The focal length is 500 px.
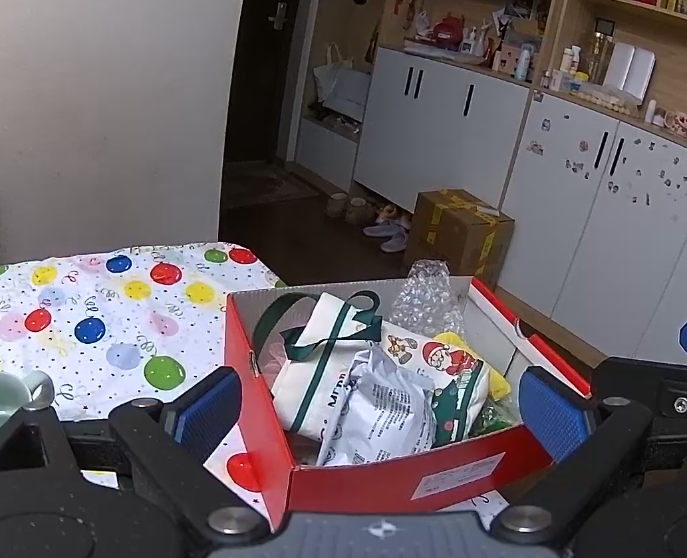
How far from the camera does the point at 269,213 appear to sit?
2.711 m

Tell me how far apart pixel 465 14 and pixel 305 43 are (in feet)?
3.464

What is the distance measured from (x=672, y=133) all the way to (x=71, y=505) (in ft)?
6.805

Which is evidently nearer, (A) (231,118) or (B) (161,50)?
(B) (161,50)

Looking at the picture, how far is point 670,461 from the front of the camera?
83 millimetres

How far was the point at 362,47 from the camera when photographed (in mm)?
2918

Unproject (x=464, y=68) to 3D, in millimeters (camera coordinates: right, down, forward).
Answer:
(545, -961, 2092)

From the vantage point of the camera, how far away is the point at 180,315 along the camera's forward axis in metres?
0.584

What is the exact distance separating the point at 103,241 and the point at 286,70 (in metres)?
2.178

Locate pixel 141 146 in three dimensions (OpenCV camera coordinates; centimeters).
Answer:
(-56.9, -36.1, 127.8)

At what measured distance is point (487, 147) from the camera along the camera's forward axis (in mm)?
2084

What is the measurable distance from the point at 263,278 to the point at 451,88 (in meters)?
1.834

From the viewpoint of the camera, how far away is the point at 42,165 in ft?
3.680

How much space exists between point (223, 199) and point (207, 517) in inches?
110.13

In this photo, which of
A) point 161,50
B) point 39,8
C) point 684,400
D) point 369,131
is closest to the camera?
point 684,400

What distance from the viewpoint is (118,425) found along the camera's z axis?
0.291 ft

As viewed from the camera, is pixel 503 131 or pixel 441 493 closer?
pixel 441 493

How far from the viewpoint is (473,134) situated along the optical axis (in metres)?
2.124

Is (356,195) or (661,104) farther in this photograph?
(356,195)

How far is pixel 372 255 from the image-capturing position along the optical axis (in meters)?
2.466

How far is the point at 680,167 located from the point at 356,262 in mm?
1499

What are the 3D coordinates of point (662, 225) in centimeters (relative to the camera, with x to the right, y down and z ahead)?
(114.9, -18.2, 152.8)

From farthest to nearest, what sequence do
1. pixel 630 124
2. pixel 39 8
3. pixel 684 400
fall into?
pixel 630 124
pixel 39 8
pixel 684 400
